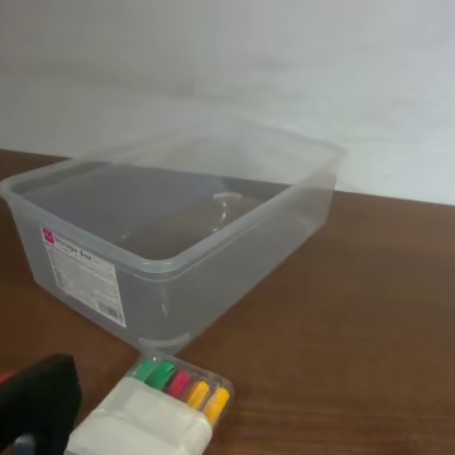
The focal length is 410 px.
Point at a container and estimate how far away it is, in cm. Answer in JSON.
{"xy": [162, 220], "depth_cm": 49.3}
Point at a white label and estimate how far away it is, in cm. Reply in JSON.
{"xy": [82, 271], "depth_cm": 29.3}
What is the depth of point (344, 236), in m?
0.509
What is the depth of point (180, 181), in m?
0.527
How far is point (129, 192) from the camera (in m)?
0.444
